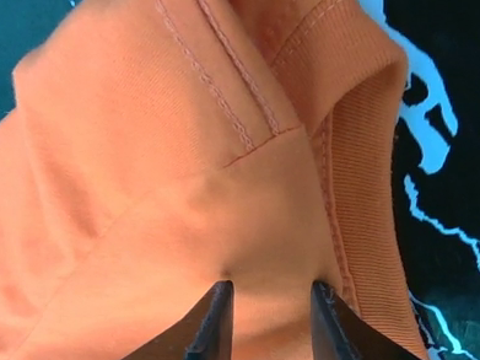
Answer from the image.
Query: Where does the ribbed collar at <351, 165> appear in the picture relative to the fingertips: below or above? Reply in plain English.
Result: In the picture, the ribbed collar at <351, 165> is above the fingertips.
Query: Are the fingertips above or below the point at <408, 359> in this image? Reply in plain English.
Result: In the image, the fingertips are above the point at <408, 359>.
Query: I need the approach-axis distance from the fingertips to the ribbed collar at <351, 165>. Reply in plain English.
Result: The ribbed collar at <351, 165> is 0.5 inches ahead.
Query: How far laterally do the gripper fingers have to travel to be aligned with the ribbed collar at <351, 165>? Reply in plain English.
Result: About 0.8 inches to the right, I think.
